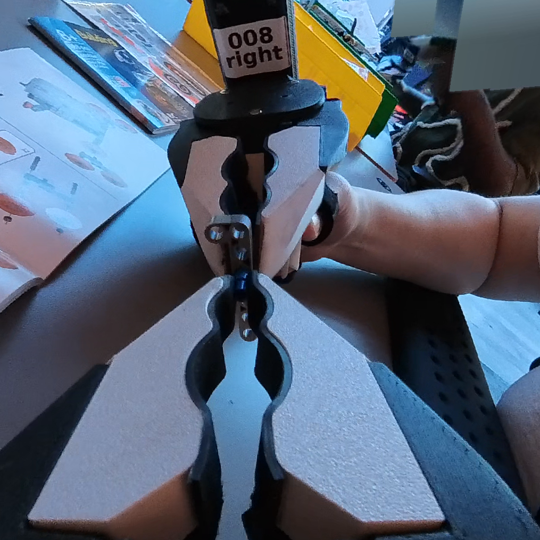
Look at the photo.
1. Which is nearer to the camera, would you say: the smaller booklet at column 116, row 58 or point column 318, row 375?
point column 318, row 375
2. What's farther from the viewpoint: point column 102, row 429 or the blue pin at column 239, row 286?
the blue pin at column 239, row 286
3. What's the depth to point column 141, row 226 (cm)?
approximately 25.4 centimetres
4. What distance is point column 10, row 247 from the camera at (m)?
approximately 0.179 metres
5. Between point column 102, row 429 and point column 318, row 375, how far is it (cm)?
approximately 4.5 centimetres
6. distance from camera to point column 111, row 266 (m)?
approximately 0.215 metres
